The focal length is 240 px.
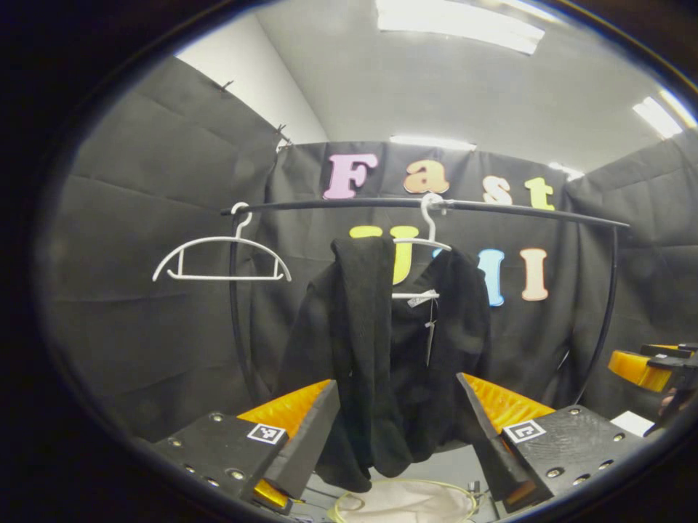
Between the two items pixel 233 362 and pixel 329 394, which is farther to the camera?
pixel 233 362

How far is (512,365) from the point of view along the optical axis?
2.638ft

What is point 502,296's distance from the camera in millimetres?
902

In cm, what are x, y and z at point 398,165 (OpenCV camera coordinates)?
(25.4, -62.1, 118.7)

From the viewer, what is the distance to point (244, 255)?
1.121m

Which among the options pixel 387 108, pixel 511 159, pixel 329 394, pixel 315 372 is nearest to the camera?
pixel 329 394

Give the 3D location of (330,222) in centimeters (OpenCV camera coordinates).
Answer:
(-9.9, -22.4, 117.0)

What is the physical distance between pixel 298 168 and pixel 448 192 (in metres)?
0.902

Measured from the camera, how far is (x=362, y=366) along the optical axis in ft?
0.860

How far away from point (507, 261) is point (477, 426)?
1.089 m

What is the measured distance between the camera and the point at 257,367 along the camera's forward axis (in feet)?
3.714

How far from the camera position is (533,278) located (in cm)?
82.3

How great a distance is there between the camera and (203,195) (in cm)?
87.1

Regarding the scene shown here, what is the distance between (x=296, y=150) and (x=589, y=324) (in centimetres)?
191.9

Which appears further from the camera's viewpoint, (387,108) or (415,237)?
(387,108)

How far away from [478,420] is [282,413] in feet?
0.339

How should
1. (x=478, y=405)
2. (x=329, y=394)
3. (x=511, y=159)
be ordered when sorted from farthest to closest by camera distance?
(x=511, y=159) → (x=329, y=394) → (x=478, y=405)

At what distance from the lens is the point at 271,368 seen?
3.656ft

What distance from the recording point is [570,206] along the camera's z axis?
2.159 feet

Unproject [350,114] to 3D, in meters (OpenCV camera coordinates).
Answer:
(-0.094, -2.003, 2.276)

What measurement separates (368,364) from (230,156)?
126.7 centimetres

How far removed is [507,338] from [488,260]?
44.9 centimetres

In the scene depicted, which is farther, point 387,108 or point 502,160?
point 387,108
